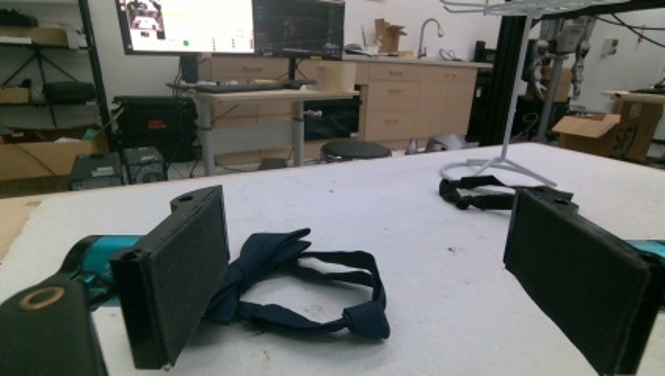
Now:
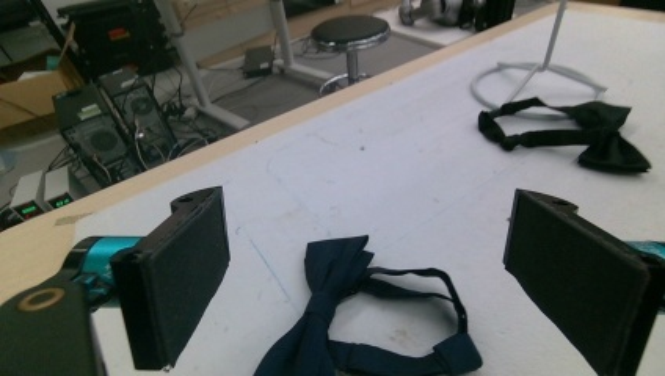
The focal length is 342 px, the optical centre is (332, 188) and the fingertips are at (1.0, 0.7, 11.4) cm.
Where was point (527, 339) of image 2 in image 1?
[444, 329]
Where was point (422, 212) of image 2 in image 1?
[369, 234]
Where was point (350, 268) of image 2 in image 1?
[282, 248]
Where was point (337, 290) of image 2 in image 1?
[261, 262]
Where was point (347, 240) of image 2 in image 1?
[289, 233]
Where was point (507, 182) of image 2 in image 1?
[455, 227]
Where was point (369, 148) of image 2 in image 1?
[337, 191]
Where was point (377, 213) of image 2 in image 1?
[327, 229]
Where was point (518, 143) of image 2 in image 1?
[471, 203]
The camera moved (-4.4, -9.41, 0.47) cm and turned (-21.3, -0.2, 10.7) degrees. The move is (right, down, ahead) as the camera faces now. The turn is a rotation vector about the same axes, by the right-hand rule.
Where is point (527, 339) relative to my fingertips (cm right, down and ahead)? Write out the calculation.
In image 1: (444, 329)
Lens distortion: small
With the camera's turn undone = (444, 329) rotated by (21.3, 0.2, -10.7) degrees = (449, 174)
Disparity in y = 174 - 339 = -165 px
Pixels from centre = 174 - 188 = -14 px
Depth = (focal length * move down - pixels from centre * move ahead) / disparity = (342 * (-9.41) - (-14) * 0.47) / (-165) = (-3218.22 - (-6.58)) / (-165) = -3211.64 / (-165) = 19.5 cm
Right of the camera = (x - centre x) * depth / focal length = (527 - 332) * 19.5 / 342 = 11.1 cm
Down from the camera = (y - centre y) * depth / focal length = (339 - 188) * 19.5 / 342 = 8.6 cm
From the fingertips = (right, down, depth) - fingertips = (11.1, 8.6, 19.5) - (1.0, 0.7, 11.4) = (10.1, 7.9, 8.1) cm
Between the fingers? no
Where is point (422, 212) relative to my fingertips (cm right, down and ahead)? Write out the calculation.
In image 1: (369, 234)
Lens distortion: small
With the camera's turn undone = (369, 234) rotated by (21.3, 0.2, -10.7) degrees = (367, 98)
Disparity in y = 98 - 212 = -114 px
Pixels from centre = 98 - 188 = -90 px
Depth = (focal length * move down - pixels from centre * move ahead) / disparity = (342 * (-9.41) - (-90) * 0.47) / (-114) = (-3218.22 - (-42.3)) / (-114) = -3175.92 / (-114) = 27.9 cm
Right of the camera = (x - centre x) * depth / focal length = (422 - 332) * 27.9 / 342 = 7.3 cm
Down from the camera = (y - centre y) * depth / focal length = (212 - 188) * 27.9 / 342 = 2.0 cm
From the fingertips = (right, down, depth) - fingertips = (7.3, 2.0, 27.9) - (1.0, 0.7, 11.4) = (6.3, 1.3, 16.5) cm
Between the fingers? no
